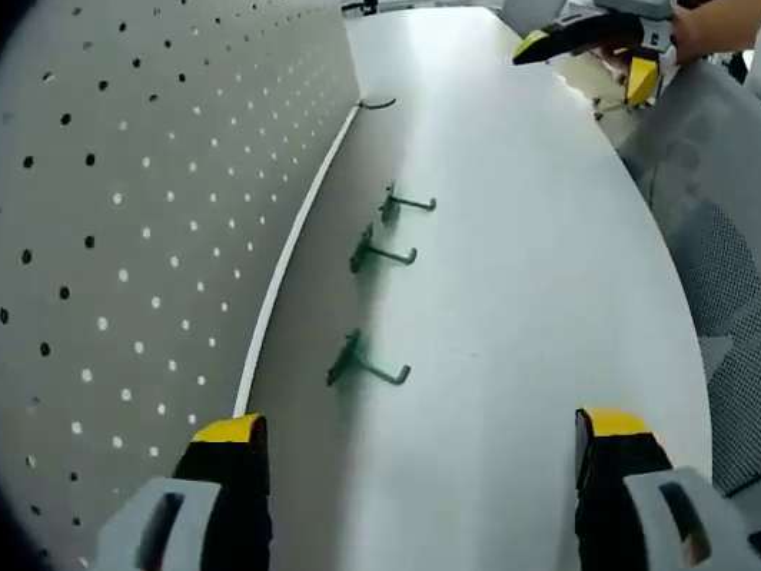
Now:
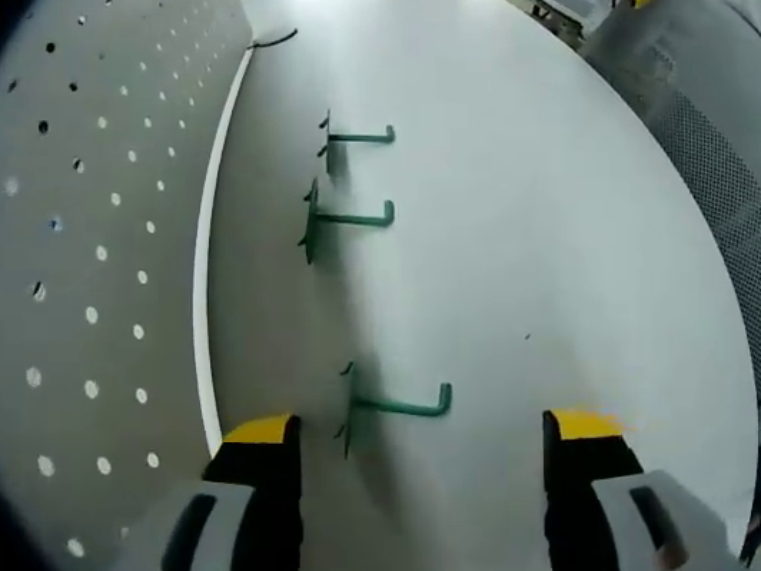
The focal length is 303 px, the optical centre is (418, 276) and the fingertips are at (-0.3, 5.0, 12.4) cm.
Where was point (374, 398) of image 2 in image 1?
[361, 357]
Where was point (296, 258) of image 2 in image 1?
[346, 267]
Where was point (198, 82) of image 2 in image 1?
[296, 125]
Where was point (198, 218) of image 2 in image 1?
[282, 247]
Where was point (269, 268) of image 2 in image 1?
[327, 269]
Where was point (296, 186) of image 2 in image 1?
[359, 226]
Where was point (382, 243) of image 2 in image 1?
[402, 273]
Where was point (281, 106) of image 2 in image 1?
[367, 169]
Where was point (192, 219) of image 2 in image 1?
[276, 248]
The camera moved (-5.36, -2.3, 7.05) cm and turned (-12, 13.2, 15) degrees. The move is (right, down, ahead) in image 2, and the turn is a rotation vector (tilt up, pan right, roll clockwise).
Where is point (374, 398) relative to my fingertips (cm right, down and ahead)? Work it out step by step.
Same point in image 1: (361, 357)
Lens distortion: small
Without the rotation = (361, 357) rotated by (12, -13.2, -15) degrees = (304, 317)
Disparity in y = 317 - 398 = -81 px
Pixels from centre = 317 - 276 = 41 px
Depth = (focal length · move down - pixels from centre · move ahead) / disparity = (303 · (-2.3) - 41 · 7.05) / (-81) = (-696.9 - 289.05) / (-81) = -985.95 / (-81) = 12.2 cm
Right of the camera ≈ -1.9 cm
Down from the camera ≈ 5.2 cm
Offset = (right, down, depth) - fingertips = (-1.9, 5.2, 12.2) - (-0.3, 5.0, 12.4) = (-1.6, 0.2, -0.2) cm
Between the fingers? yes
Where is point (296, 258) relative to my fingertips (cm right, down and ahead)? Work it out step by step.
Same point in image 1: (346, 267)
Lens distortion: too large to triangulate
Depth ≈ 14.6 cm
Right of the camera ≈ -6.2 cm
Down from the camera ≈ -0.9 cm
Offset = (right, down, depth) - fingertips = (-6.2, -0.9, 14.6) - (-0.3, 5.0, 12.4) = (-5.9, -5.9, 2.2) cm
Between the fingers? no
